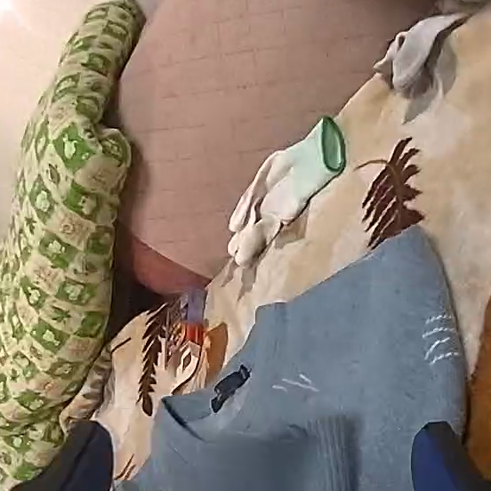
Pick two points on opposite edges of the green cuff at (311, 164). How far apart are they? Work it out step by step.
Physical size ≈ 6.6 cm
Edges: (291, 185), (343, 133)
Size in the image = √((343 - 291)² + (185 - 133)²) = 74 px
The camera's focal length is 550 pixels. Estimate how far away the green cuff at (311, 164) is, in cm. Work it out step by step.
Distance from the camera = focal length × physical size / size in the image = 550 × 6.6 / 74 = 49.1 cm
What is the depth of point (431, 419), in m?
0.26
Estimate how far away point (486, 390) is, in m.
0.24
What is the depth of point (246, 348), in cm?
44.7
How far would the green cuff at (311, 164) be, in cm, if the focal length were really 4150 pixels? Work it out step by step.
Distance from the camera = focal length × physical size / size in the image = 4150 × 6.6 / 74 = 370.1 cm
